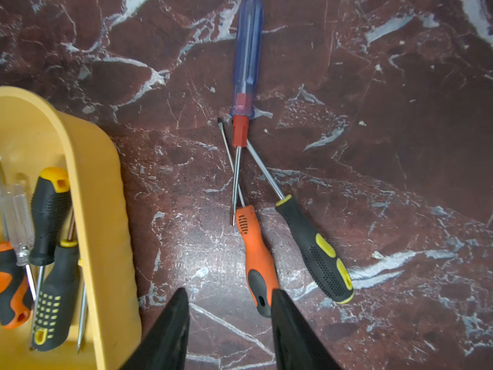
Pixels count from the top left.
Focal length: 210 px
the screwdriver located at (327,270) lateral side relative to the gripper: Right
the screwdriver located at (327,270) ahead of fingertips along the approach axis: 4.8 cm
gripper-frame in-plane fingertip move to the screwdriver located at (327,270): Right: 7.2 cm; down: 3.5 cm
